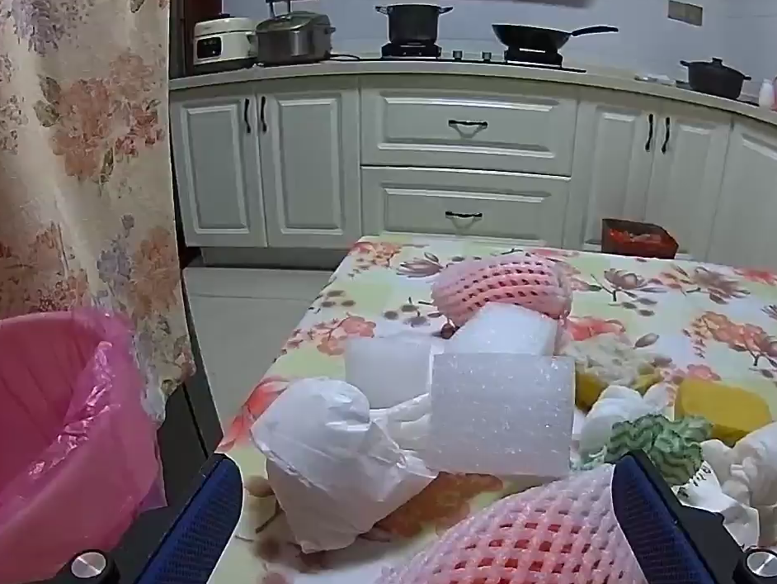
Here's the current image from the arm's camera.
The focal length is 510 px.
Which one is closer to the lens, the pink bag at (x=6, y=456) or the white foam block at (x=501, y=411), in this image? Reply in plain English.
That would be the white foam block.
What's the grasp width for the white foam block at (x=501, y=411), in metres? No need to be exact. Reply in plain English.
Around 0.06 m across.
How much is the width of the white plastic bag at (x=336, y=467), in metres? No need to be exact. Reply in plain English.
0.08 m or so.
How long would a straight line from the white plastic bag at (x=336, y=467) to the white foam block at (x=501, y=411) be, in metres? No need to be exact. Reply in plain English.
They're about 0.08 m apart.
